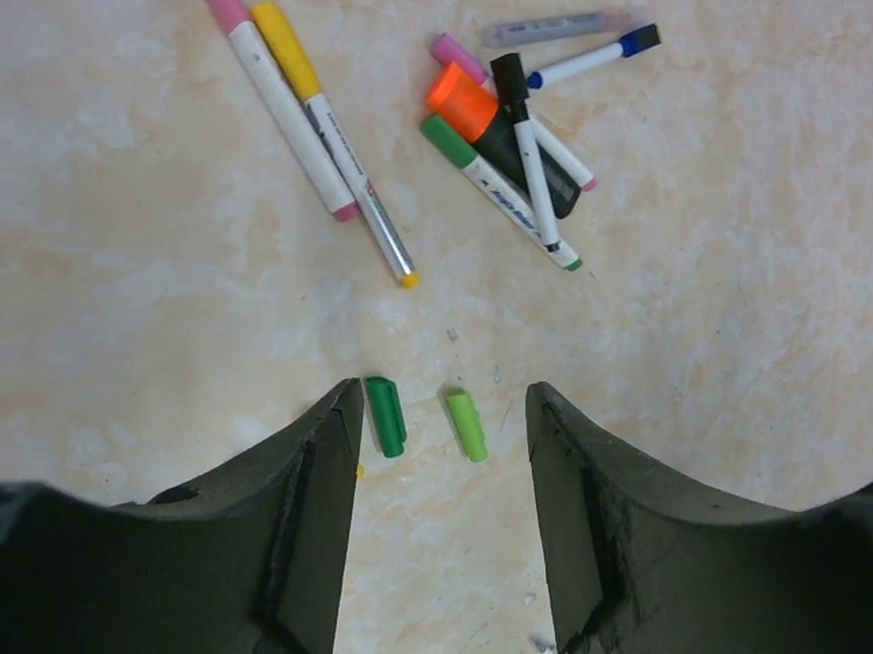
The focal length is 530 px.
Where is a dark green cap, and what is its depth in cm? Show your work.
Pixel: (383, 395)
Edge pixels: (378, 376), (397, 456)
Size in pixels = √((397 - 378)² + (456 - 376)²) = 82 px
Real size ≈ 4.2 cm
Distance from the camera = focal length · real size / size in pixels = 530 · 4.2 / 82 = 27.1 cm
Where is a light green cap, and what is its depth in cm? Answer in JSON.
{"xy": [465, 416], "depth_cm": 28.8}
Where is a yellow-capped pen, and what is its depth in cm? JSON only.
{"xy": [270, 21], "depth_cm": 22.9}
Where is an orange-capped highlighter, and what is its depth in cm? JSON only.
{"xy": [465, 105], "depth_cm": 26.8}
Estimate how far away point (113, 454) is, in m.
0.221
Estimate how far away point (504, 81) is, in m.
0.271
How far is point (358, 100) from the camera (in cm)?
25.9
